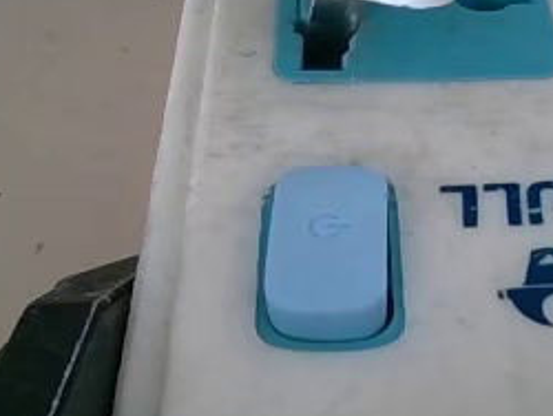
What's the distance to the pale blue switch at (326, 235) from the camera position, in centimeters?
The pale blue switch at (326, 235) sits about 7.8 centimeters away.

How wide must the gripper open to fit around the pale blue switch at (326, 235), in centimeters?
About 1.1 centimeters.

